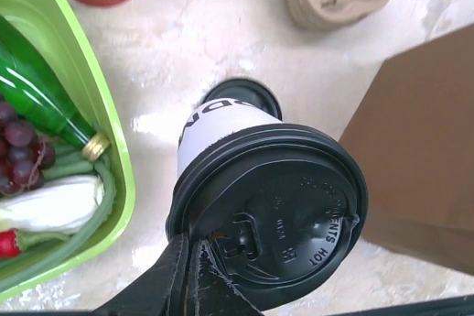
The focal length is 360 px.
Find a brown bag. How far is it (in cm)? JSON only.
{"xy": [421, 134], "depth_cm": 30.5}
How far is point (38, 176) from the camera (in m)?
0.290
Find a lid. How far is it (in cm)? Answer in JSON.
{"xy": [251, 92], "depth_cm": 39.7}
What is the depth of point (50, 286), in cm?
37.6
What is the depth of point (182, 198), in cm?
14.3
